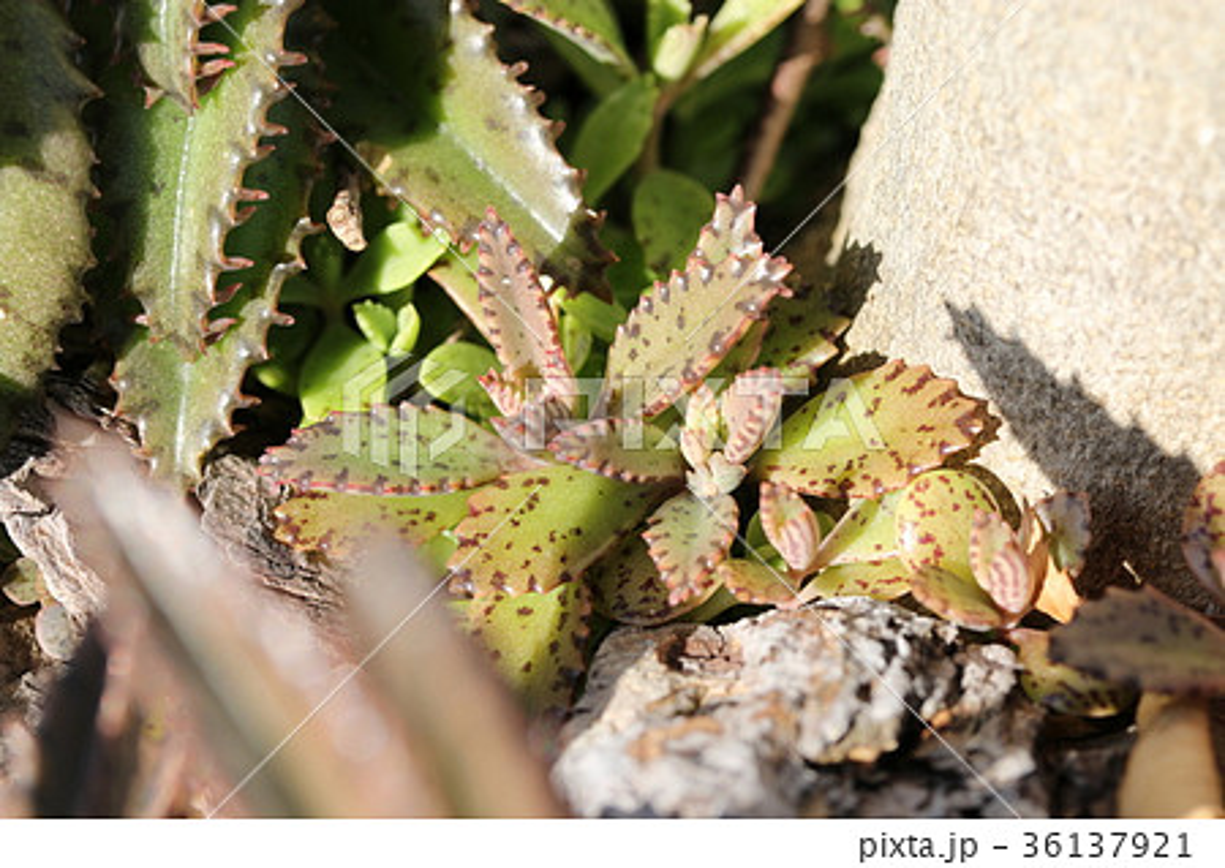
larger by longest dimension, the serrated leaf located at (x=390, y=453) vs the kalanchoe plant located at (x=627, y=453)	kalanchoe plant
Euclidean distance the serrated leaf located at (x=390, y=453) to the kalanchoe plant located at (x=627, y=453) (millimeters)	41
more distant of the serrated leaf located at (x=390, y=453) / the stone located at (x=804, y=719)	serrated leaf
